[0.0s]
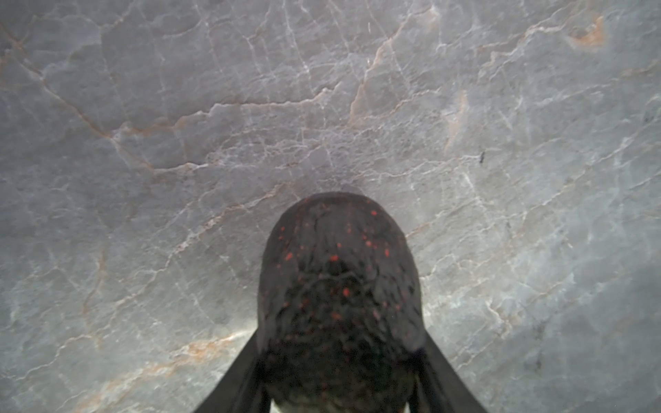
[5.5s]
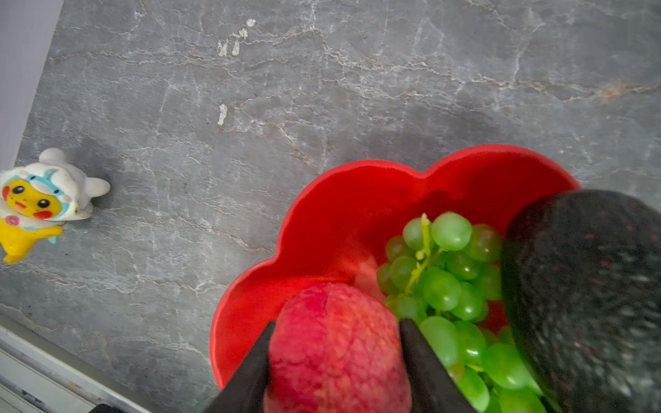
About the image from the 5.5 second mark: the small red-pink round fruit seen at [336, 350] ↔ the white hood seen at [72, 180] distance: 21 cm
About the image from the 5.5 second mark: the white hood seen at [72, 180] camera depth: 16 cm
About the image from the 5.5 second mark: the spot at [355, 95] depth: 17 cm
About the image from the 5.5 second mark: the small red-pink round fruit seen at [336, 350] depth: 7 cm
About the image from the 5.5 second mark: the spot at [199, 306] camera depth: 19 cm
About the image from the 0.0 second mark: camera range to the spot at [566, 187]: 12 cm
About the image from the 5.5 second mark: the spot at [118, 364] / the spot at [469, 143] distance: 33 cm
